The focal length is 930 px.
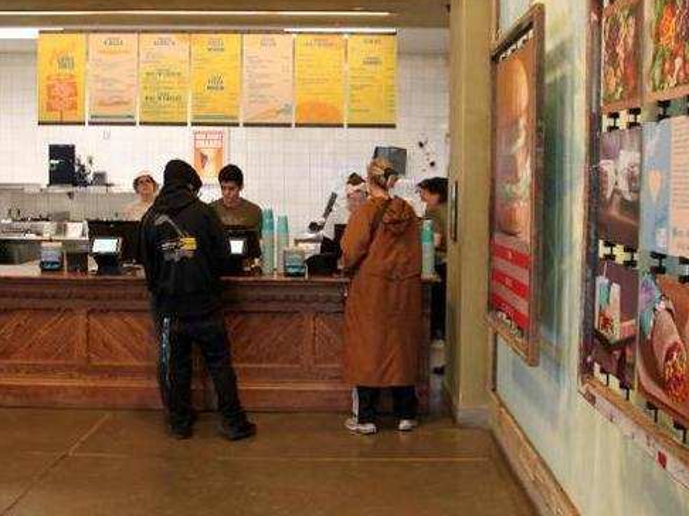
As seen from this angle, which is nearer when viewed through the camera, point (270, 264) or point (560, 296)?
point (560, 296)

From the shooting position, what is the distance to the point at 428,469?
16.7 ft

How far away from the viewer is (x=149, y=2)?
7.20 meters

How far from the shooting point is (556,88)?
3.93 meters

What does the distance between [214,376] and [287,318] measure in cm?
82

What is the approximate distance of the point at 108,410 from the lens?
6446 mm

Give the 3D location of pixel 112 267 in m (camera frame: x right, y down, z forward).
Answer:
(-1.59, 0.06, 6.53)

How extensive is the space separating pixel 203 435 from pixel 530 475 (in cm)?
224

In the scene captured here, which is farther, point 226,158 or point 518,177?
point 226,158

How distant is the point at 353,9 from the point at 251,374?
9.75 ft

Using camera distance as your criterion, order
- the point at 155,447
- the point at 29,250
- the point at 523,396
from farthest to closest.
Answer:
the point at 29,250 > the point at 155,447 > the point at 523,396

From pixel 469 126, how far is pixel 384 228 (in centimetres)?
85

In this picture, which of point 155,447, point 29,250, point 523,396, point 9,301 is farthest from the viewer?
point 29,250

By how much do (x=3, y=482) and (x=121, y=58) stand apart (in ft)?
13.3

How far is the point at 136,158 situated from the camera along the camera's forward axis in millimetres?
12561

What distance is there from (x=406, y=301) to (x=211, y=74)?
309cm

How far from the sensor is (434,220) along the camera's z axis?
8008 millimetres

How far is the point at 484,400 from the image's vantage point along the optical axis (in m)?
5.93

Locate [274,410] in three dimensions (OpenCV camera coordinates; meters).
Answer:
(-0.47, 1.03, 6.40)

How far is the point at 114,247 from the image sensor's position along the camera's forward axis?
6482mm

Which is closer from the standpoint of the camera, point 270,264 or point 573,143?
point 573,143

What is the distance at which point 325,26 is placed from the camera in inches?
326

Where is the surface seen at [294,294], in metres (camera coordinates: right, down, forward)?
(-0.34, 0.24, 6.34)
